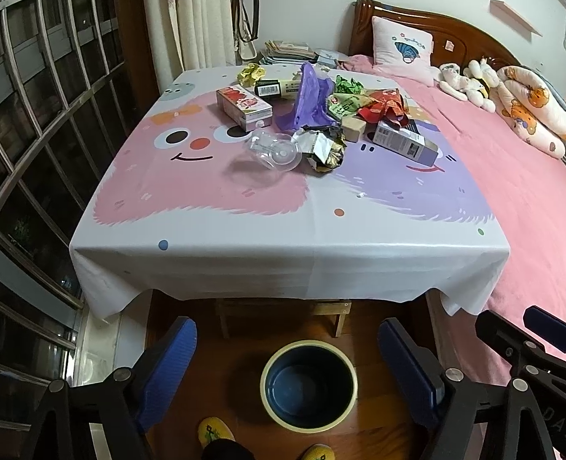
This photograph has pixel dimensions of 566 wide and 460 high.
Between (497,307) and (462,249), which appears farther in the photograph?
(497,307)

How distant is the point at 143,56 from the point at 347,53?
1.274 m

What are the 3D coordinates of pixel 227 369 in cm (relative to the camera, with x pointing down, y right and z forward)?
(44.7, -18.3, 73.6)

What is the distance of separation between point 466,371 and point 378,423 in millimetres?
425

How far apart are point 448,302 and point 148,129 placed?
1.964 ft

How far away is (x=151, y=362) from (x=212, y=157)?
0.282 m

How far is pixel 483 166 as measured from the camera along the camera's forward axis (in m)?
0.656

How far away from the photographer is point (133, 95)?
2.579 feet

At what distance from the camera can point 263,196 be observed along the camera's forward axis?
0.900 ft

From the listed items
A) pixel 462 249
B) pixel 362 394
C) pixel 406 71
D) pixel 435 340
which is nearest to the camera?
pixel 462 249

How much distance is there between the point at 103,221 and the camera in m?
0.249

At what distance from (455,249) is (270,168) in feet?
0.799

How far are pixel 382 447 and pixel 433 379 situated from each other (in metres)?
0.870

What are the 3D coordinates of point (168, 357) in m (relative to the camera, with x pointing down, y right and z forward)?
(0.048, -0.044, 0.083)

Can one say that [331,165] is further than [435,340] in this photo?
No

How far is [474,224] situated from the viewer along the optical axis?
0.271m

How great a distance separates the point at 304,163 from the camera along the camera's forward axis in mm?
313

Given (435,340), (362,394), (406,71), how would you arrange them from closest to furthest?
(435,340)
(362,394)
(406,71)

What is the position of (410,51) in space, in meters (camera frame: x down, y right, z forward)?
(-1.011, 0.690, 1.054)

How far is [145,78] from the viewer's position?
744mm

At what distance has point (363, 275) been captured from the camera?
0.291 metres

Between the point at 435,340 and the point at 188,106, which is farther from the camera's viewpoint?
the point at 435,340

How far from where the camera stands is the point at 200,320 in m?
0.834
